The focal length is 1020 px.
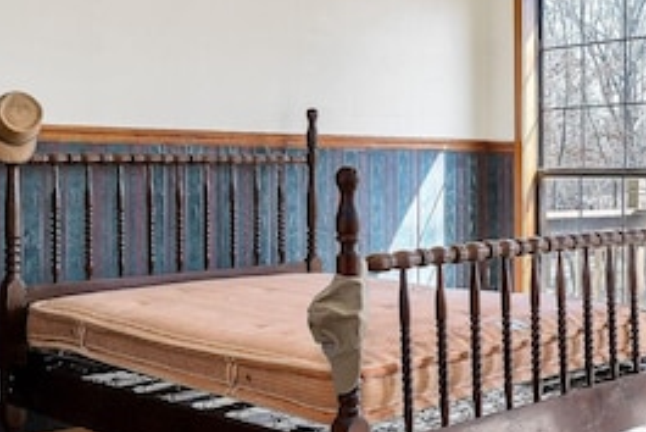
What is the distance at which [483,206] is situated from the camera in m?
5.88

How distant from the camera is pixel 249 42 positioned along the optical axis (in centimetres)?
487

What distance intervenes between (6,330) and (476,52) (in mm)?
3036

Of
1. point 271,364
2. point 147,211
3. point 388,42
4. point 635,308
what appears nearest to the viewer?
point 271,364

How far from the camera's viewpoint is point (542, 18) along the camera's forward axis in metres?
5.69

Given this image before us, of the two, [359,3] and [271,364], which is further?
[359,3]

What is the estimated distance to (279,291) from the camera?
13.2 ft

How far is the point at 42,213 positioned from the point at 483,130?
2627 millimetres

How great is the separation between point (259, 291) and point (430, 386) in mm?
1305

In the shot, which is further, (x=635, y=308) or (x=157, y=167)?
(x=157, y=167)

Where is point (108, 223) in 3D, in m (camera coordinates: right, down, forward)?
(-0.88, 0.02, 4.46)

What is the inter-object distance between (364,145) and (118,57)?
4.55ft

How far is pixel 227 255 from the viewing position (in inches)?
188

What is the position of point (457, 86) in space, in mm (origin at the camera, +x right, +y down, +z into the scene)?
(763, -736, 5751)

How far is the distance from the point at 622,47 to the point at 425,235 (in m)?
1.48

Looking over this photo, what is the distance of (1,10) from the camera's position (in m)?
4.15

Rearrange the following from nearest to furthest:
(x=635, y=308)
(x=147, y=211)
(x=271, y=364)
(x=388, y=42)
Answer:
(x=271, y=364) < (x=635, y=308) < (x=147, y=211) < (x=388, y=42)

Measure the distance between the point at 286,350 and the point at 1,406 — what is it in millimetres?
1773

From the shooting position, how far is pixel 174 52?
4.62 meters

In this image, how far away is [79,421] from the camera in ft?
12.0

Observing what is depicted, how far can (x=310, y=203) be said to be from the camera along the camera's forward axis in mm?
4954

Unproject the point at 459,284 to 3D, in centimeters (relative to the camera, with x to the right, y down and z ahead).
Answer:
(78, 39, 582)

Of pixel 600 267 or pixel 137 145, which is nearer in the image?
pixel 137 145
